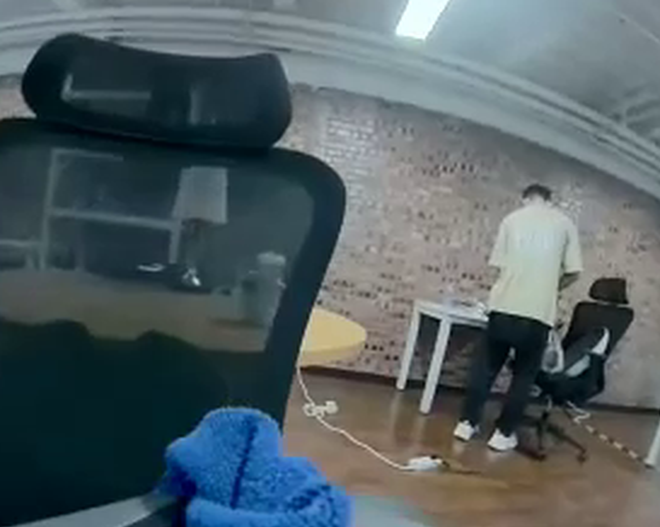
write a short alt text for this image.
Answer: someone standing at a white table in a brick-walled room, seen from beside a mesh office chair.
What's the z-distance of point (235, 383) from the camera?
Answer: about 0.41 m
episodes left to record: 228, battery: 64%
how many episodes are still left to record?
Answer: 228 episodes
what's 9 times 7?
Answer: 63
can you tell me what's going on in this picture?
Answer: a person in a pale t-shirt and dark pants stands with their back to the camera by a white table, with a dark mesh office chair and a fuzzy blue cloth up close.
How far does the distant standing person at (525, 308) lie from the point of view of this shot?
Answer: about 2.13 m
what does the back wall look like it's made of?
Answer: it looks like it's made of brick.
What's the distance to point (354, 267) from the camera position?
Answer: about 2.97 m
distance from camera to point (496, 126)?
Answer: about 3.18 m
